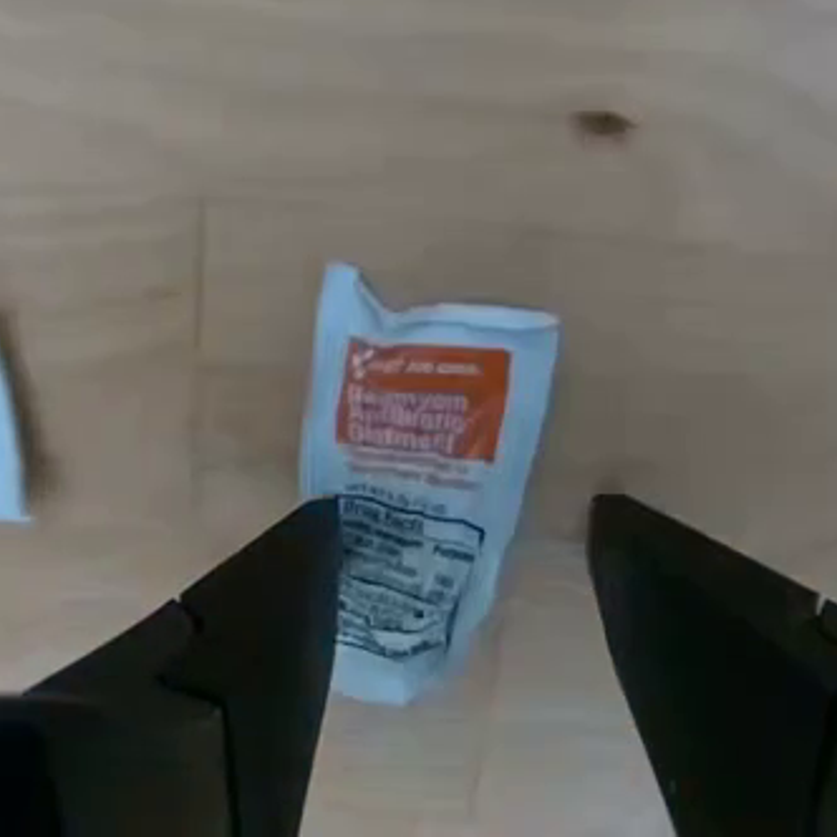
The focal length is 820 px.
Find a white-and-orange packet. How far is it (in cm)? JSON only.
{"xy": [422, 507], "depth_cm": 10.6}
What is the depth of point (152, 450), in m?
0.107
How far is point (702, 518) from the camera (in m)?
0.105
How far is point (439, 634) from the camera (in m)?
0.113
